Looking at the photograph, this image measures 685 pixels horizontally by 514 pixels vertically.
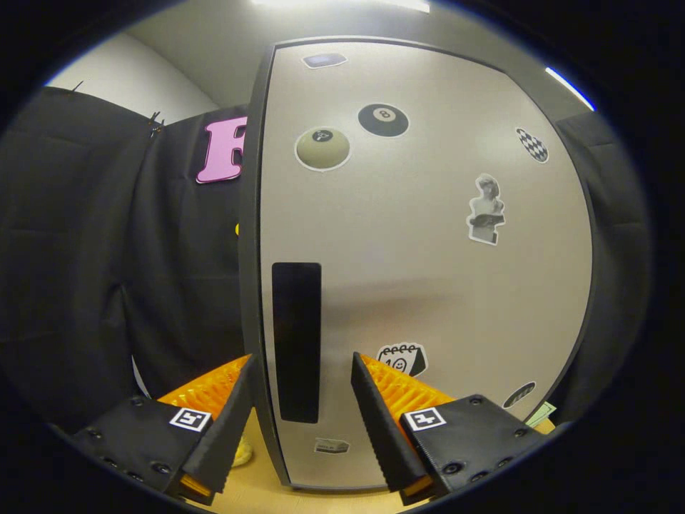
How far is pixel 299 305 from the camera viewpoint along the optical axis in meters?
0.15

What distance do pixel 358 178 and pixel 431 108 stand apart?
0.12m

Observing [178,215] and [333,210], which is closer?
[333,210]

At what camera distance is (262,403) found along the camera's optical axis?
0.462 feet

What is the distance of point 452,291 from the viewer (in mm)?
154

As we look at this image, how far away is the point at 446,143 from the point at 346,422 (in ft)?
0.92

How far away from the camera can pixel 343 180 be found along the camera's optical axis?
0.517 feet

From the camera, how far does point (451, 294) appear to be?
154 mm

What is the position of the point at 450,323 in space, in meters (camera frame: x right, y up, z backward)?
(0.084, -0.055, -0.153)

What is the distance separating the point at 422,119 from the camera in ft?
0.52

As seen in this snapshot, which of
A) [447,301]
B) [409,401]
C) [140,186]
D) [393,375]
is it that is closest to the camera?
[409,401]

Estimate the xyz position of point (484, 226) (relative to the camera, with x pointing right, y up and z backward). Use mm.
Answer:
(114, 27, -154)

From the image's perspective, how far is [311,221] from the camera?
0.16 m

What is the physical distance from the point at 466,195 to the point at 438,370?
0.512ft

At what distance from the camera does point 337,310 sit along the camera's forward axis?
15.3 cm

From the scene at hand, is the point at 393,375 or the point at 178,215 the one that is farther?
the point at 178,215

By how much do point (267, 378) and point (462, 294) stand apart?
0.16 m

